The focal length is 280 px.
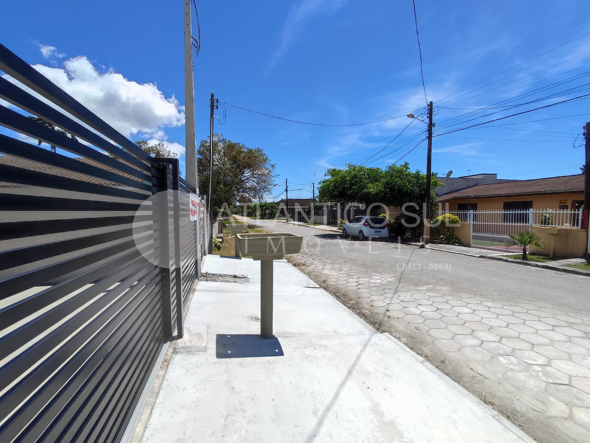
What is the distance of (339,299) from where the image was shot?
17.1ft

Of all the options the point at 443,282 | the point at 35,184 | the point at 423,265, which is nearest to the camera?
the point at 35,184

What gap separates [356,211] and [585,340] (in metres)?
22.6

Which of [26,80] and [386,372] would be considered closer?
[26,80]

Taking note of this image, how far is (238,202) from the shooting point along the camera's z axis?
22219 mm

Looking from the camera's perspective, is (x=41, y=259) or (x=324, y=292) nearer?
(x=41, y=259)

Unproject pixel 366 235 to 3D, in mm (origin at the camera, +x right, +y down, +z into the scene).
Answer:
(3965, 779, 15773)

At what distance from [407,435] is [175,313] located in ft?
8.03

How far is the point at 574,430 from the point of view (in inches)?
84.5

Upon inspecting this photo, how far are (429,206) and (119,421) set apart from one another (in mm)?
14701

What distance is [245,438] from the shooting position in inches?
72.3

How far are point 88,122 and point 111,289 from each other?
2.98ft

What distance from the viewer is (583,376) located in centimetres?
279

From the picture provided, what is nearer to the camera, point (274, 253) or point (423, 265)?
point (274, 253)

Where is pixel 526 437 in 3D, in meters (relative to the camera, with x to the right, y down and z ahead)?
(1.65, 1.54, 2.02)

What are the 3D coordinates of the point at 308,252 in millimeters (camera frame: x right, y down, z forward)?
(527, 1260, 11430)

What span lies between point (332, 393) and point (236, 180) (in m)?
15.7

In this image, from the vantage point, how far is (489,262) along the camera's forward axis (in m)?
9.38

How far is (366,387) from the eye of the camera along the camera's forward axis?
2441 millimetres

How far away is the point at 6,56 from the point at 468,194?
75.3ft

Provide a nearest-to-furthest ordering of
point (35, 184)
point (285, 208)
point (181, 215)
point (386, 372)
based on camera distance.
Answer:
1. point (35, 184)
2. point (386, 372)
3. point (181, 215)
4. point (285, 208)

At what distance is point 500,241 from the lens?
1193 cm

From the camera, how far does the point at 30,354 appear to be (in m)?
0.93
